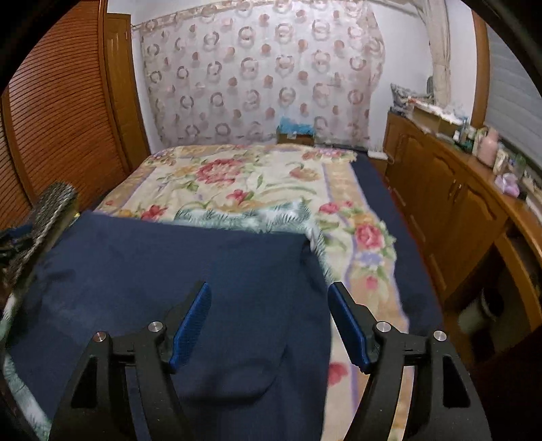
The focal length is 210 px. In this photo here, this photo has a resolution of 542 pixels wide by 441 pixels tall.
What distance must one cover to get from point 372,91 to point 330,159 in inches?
42.90

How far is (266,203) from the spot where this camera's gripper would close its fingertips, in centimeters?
67.6

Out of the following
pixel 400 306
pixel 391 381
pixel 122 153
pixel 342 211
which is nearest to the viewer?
pixel 391 381

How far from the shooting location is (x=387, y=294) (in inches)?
18.79

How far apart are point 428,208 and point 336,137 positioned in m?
1.064

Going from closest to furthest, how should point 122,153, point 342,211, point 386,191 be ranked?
point 342,211
point 386,191
point 122,153

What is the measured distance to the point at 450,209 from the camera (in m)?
0.846

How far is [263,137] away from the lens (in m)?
1.863

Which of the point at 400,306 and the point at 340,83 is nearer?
the point at 400,306

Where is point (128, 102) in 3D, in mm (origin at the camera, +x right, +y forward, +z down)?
(-1286, 1303, -1156)

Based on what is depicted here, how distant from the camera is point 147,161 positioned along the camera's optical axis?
1142mm

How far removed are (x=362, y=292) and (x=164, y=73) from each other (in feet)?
7.519

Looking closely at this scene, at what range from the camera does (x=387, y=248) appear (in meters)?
0.600

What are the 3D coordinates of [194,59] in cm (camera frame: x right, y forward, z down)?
(-69.0, 134.3, -155.0)

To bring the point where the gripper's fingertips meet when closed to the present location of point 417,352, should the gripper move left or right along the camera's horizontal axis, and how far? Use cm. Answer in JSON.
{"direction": "right", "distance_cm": 5.5}

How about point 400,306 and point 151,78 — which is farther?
point 151,78

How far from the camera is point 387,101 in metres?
1.463

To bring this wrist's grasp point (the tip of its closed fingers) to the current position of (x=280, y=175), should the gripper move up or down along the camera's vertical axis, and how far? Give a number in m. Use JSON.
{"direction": "up", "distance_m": 0.293}

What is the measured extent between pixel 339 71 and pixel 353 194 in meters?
1.333

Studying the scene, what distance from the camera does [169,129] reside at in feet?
6.012

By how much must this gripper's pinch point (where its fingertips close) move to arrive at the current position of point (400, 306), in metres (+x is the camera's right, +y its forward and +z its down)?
(0.335, 0.316, 0.159)

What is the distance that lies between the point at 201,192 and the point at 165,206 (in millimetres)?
167

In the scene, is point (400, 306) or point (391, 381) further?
point (400, 306)

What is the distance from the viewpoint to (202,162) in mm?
1106

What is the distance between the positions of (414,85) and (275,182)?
182.3cm

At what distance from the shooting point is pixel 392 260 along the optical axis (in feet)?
1.845

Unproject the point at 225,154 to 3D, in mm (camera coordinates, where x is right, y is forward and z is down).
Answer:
(-268, 1159, -444)
